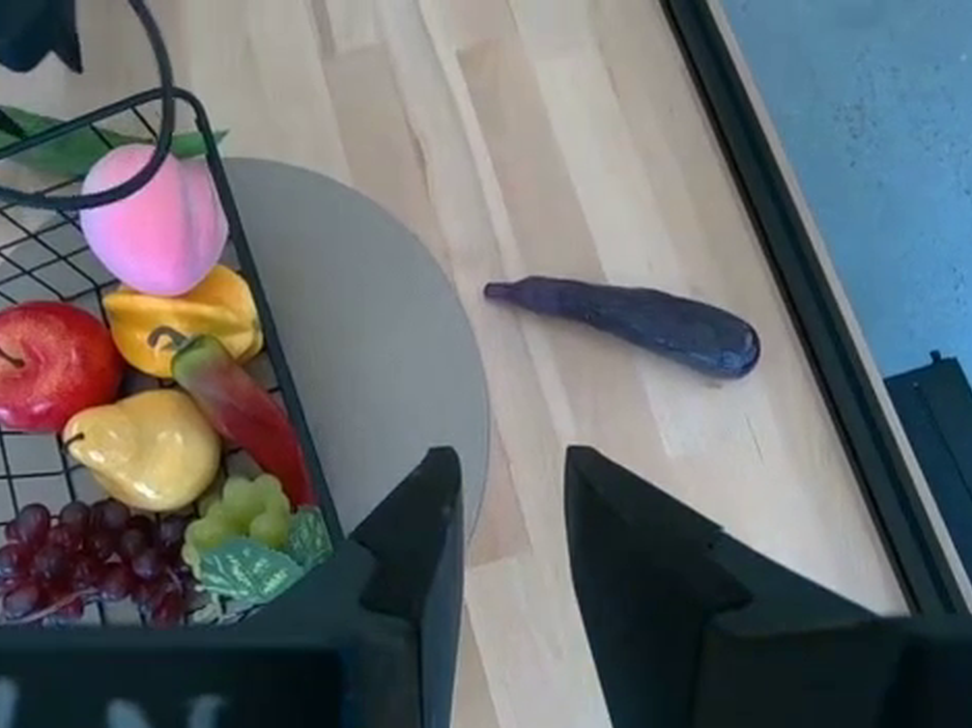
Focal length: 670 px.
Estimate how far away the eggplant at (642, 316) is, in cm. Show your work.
True size ≈ 13.9 cm
Edge pixels: (532, 277), (757, 357)
Apparent size = √((757 − 532)² + (357 − 277)²) = 239 px
Depth = focal length × true size / apparent size = 670 × 13.9 / 239 = 39.0 cm
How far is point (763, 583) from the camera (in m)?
0.065
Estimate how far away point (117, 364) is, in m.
0.413
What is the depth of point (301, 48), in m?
0.487
